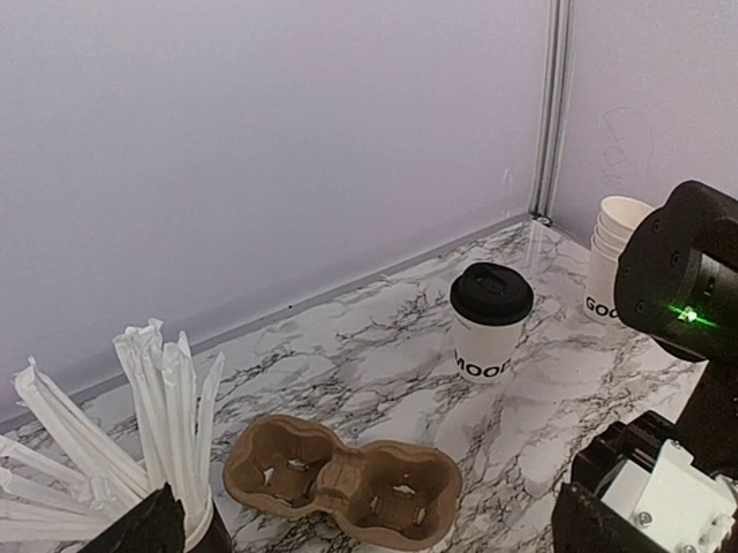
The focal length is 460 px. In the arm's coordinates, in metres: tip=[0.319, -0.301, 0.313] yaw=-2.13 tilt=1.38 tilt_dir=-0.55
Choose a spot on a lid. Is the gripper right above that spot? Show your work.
Lid: pixel (490, 293)
Where the gripper would land: below the image
Error right in the image ~ 0.122 m
Error up in the image ~ 0.314 m
Image right, in the arm's axes = (cos(yaw), sin(yaw)) = (cos(-2.13), sin(-2.13)) = (-0.531, -0.848)
Image up, in the arm's axes = (-sin(yaw), cos(yaw)) = (0.848, -0.531)
Move = error right * image right + error up * image up = 0.122 * (-0.531, -0.848) + 0.314 * (0.848, -0.531) = (0.201, -0.270) m
Target = tip + move = (0.319, -0.301) + (0.201, -0.270) = (0.520, -0.571) m
Length of the move = sqrt(0.201**2 + (-0.270)**2) = 0.337 m
Lined up (within 0.02 m)? 0.337 >= 0.02, so no
